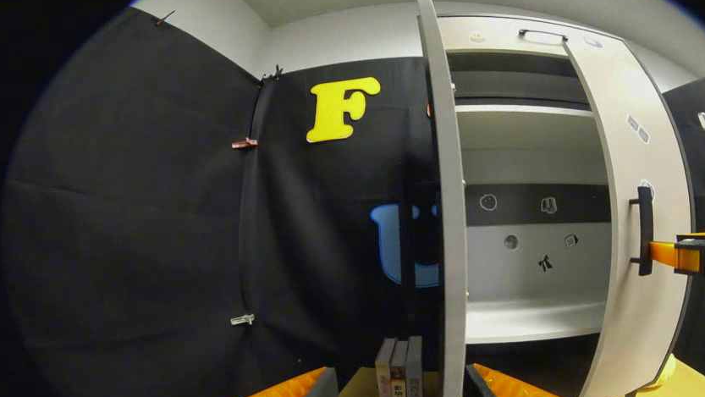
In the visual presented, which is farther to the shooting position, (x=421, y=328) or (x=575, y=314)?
(x=421, y=328)

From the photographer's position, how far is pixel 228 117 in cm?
93.5

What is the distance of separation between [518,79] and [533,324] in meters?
0.630

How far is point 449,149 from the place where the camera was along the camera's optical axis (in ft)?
0.577

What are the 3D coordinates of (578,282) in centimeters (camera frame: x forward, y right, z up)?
(50.6, 60.3, -23.3)

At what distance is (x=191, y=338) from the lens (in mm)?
629

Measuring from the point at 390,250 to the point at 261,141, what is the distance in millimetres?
701

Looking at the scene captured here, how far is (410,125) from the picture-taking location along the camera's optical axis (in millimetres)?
935

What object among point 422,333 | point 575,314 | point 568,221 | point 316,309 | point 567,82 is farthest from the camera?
point 316,309

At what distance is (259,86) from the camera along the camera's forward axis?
3.605 feet

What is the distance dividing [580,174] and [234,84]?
4.118ft

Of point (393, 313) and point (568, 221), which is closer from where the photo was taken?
point (568, 221)

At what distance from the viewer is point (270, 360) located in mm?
855

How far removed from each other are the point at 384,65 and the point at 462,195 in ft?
3.450

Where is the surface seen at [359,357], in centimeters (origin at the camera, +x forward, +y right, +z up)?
(85.0, 0.2, -66.7)

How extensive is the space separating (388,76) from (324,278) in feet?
3.005

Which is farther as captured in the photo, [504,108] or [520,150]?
[520,150]

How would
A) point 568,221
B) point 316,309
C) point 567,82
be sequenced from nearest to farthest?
point 567,82 < point 568,221 < point 316,309

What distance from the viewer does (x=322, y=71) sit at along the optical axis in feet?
3.503

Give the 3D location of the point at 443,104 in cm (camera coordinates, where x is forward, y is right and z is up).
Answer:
(18.2, 6.3, 8.1)

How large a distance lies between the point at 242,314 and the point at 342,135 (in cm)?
83.1

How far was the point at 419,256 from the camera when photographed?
848 mm

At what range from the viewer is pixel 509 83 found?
54.6 cm
